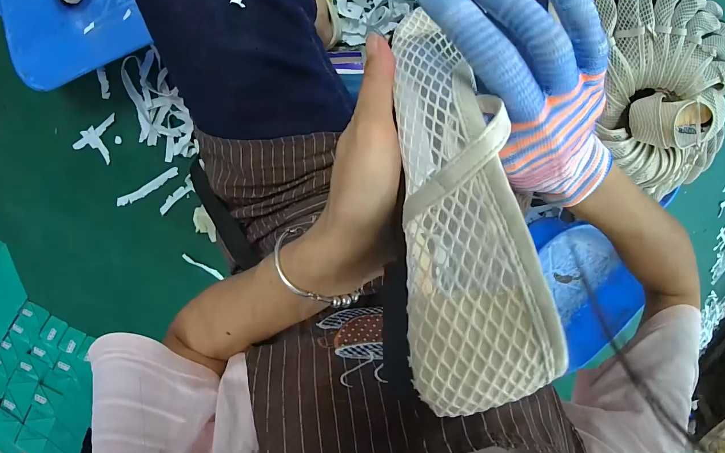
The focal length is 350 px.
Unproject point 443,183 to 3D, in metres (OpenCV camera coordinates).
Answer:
(0.032, -0.017, 0.134)

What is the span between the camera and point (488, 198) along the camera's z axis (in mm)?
124

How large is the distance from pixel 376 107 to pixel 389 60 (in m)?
0.030

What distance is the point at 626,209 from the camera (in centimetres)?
20.3

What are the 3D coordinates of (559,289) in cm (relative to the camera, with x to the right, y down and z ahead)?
(62.5, 20.1, 97.5)

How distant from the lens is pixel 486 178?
0.416 ft

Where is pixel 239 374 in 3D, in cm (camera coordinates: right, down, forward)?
(-8.0, 10.0, 21.0)

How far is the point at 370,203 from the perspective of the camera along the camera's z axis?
15.3cm

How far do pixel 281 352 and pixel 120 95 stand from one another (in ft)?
2.341

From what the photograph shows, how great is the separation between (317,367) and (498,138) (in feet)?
0.558

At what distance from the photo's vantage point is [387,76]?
159mm

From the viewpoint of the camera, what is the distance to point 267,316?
233mm

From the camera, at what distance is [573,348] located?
119.3 centimetres

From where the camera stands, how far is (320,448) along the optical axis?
16.2cm

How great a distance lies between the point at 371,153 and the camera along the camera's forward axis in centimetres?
15.1
